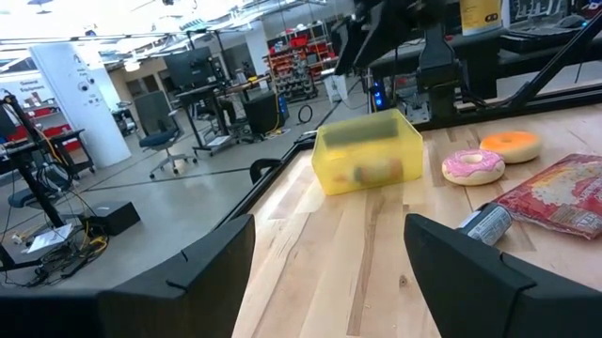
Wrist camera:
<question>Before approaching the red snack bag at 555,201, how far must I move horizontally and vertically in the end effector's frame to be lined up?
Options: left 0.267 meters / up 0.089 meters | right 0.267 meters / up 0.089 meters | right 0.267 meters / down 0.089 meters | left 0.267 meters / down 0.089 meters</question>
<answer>right 0.267 meters / down 0.089 meters</answer>
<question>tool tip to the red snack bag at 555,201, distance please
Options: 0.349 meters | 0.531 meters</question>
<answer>0.349 meters</answer>
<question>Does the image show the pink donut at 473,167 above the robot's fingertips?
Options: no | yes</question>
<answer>yes</answer>
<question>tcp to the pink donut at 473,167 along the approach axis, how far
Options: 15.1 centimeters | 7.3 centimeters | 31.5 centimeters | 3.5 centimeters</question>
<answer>31.5 centimeters</answer>
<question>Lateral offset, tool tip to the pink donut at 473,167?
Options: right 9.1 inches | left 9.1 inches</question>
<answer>right 9.1 inches</answer>
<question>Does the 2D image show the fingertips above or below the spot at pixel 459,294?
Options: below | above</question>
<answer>above</answer>
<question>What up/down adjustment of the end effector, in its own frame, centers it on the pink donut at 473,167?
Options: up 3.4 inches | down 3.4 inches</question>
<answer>down 3.4 inches</answer>
